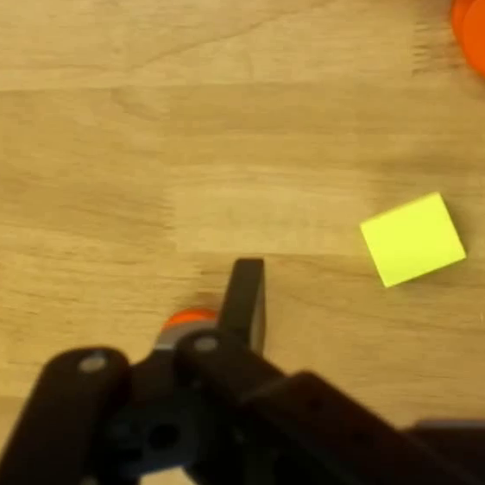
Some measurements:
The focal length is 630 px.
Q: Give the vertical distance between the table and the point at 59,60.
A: 0.000 m
